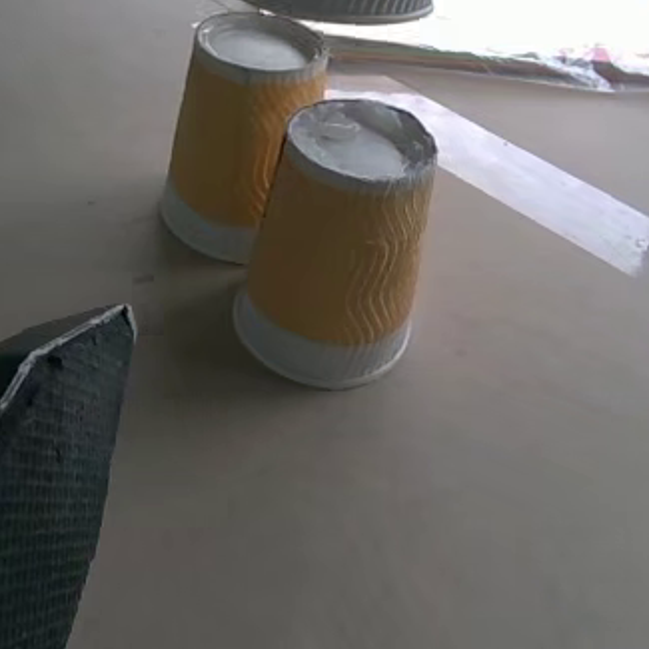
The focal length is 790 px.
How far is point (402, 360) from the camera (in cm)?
29.0
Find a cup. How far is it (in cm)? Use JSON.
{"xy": [326, 298], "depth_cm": 26.2}
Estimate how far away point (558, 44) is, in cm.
53.1
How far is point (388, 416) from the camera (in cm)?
26.9
